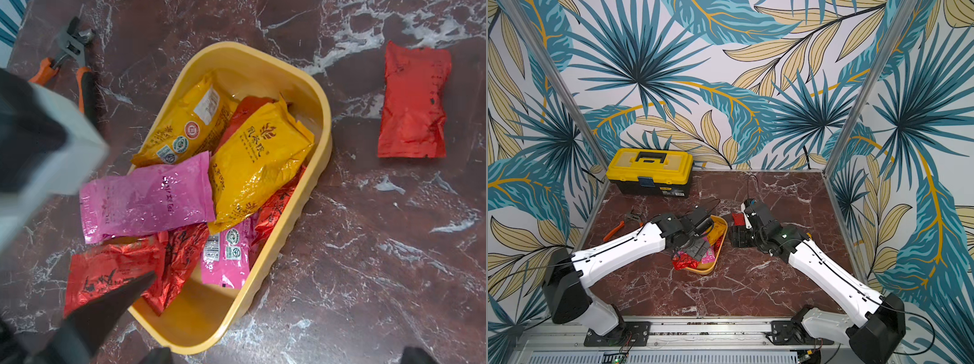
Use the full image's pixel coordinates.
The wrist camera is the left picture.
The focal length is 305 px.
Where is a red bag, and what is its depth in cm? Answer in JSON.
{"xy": [412, 106], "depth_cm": 25.0}
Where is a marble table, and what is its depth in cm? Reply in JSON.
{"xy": [468, 274], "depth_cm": 24.5}
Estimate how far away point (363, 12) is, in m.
0.311
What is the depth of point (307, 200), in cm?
28.7
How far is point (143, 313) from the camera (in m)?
0.273
